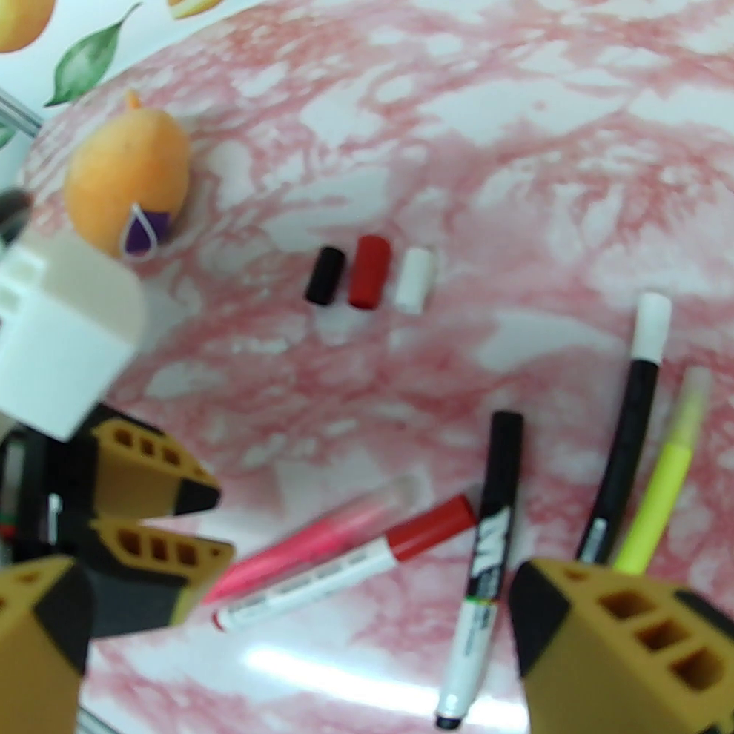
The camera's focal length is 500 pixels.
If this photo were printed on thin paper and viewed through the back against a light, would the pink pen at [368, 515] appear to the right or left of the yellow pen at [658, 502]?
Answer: right
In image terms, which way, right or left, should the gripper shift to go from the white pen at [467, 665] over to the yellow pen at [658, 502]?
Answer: right
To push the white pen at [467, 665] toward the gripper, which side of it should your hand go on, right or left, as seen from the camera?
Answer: right
